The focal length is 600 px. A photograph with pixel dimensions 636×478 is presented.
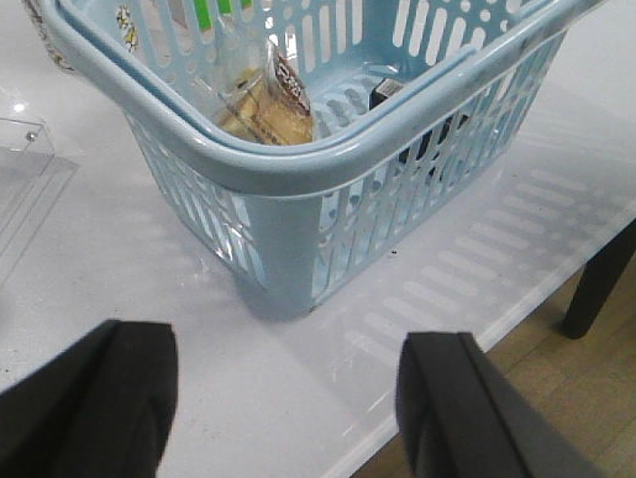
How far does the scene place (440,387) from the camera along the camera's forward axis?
95 mm

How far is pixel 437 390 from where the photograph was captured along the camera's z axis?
0.094 m

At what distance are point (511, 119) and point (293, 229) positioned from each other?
0.222m

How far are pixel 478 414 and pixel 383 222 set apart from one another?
34.8cm

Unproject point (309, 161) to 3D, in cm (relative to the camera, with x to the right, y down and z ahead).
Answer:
(-0.4, -3.2, 24.9)

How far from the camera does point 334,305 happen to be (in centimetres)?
42.4

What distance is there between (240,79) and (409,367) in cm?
37.0

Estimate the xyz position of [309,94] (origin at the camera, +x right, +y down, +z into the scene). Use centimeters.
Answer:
(-0.8, -13.1, 54.6)

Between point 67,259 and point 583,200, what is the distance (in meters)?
0.396

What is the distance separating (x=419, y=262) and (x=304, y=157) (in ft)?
0.712

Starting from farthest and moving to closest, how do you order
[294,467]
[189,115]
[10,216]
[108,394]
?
[10,216]
[294,467]
[189,115]
[108,394]

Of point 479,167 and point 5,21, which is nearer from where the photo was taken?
point 479,167

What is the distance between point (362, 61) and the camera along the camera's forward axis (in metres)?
0.571

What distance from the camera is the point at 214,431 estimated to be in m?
0.373

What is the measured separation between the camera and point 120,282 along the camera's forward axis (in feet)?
1.433

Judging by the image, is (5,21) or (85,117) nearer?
(85,117)

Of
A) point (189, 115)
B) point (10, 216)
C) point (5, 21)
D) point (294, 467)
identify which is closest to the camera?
point (189, 115)

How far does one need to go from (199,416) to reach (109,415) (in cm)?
30.7

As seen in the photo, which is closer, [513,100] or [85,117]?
[513,100]

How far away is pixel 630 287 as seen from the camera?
136.6 cm

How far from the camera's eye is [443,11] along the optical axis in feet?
1.820

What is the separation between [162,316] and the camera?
41.9cm

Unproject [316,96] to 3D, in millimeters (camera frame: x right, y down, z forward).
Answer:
(-1, -129, 546)
